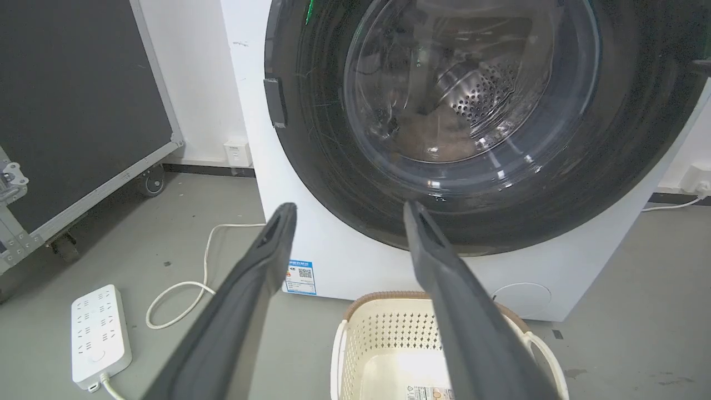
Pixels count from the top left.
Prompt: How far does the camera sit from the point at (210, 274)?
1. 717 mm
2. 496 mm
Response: 1

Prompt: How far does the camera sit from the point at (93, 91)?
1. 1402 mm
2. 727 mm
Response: 2

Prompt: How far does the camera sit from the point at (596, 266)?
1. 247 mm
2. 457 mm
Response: 2

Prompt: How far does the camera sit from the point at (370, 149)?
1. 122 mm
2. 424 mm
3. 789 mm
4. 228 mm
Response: 2

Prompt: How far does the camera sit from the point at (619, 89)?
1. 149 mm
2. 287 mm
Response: 2

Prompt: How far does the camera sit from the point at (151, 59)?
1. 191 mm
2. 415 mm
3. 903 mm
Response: 3

